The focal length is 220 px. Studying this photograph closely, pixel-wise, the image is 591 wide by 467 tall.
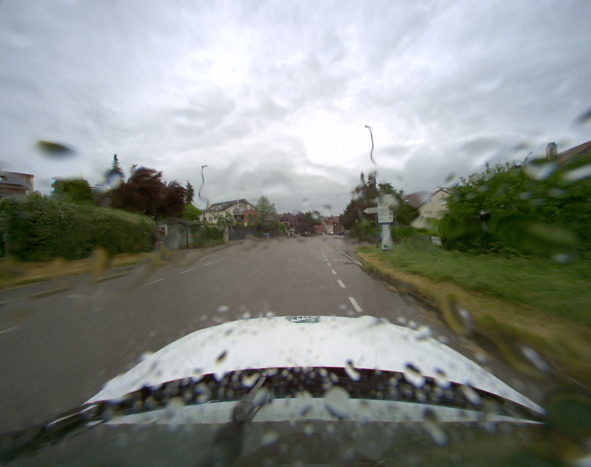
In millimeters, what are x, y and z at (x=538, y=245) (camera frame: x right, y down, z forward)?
(7681, 420, 7109)

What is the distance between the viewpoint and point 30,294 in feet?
17.7

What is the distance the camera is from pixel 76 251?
36.0ft

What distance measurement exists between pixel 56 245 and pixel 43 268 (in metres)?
1.73

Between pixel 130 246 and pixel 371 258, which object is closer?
pixel 371 258

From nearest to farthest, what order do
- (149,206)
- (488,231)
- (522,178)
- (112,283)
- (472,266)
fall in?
(472,266) → (112,283) → (522,178) → (488,231) → (149,206)

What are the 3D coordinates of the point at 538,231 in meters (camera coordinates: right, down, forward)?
(7.64, -0.03, 7.07)

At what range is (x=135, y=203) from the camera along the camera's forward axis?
15883mm

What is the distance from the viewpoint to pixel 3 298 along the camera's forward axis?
5009 mm

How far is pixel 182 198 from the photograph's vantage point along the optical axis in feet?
64.9

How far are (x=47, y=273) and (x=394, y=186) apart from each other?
122 ft

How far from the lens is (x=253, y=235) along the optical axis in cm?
4257

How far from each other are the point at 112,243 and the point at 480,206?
61.7 ft

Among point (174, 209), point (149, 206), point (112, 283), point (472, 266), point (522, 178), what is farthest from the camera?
point (174, 209)

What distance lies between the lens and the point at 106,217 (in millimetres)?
12397

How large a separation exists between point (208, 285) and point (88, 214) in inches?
383

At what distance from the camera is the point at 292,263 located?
1152 cm

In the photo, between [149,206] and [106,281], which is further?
[149,206]

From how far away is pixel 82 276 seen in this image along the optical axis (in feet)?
25.2

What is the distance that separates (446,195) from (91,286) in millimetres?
13897

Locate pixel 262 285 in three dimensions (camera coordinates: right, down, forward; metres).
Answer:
(-1.16, 1.64, 6.93)

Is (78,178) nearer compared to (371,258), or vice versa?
(371,258)

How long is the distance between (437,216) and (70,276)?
1509cm
